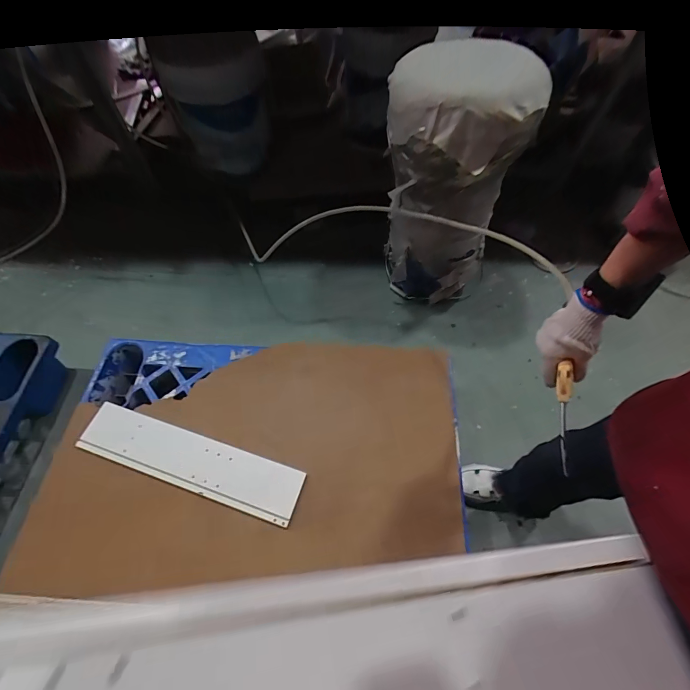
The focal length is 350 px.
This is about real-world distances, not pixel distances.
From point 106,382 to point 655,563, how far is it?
1198 millimetres

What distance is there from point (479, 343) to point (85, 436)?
1103 mm

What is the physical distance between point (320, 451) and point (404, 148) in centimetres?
73.1

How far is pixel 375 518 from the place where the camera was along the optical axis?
796 mm

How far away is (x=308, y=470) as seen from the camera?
2.704ft

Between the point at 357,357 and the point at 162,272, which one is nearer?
the point at 357,357

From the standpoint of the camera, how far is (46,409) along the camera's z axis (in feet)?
3.422

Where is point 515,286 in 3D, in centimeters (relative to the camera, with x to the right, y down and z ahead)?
(59.9, -20.5, 123.9)

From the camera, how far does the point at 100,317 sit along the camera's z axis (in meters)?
1.358

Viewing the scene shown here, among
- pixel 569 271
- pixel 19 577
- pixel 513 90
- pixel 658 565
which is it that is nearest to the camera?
pixel 658 565

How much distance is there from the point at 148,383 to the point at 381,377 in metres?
0.624

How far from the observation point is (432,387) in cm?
92.0

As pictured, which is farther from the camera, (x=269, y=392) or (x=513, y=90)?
(x=269, y=392)

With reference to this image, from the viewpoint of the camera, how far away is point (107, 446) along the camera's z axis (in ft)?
2.796

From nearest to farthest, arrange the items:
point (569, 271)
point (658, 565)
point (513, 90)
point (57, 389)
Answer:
point (658, 565), point (513, 90), point (57, 389), point (569, 271)

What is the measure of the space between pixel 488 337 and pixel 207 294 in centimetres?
100.9

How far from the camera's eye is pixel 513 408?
1035 mm

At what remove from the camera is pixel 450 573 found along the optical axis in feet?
0.721

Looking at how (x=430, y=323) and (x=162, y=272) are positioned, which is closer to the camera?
(x=430, y=323)

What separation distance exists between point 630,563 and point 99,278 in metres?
1.589

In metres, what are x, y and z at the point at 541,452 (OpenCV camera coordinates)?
(0.386, 0.212, 0.693)

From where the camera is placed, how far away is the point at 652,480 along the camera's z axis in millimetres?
406

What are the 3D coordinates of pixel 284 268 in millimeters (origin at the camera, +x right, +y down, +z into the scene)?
(-214, -271, 1253)
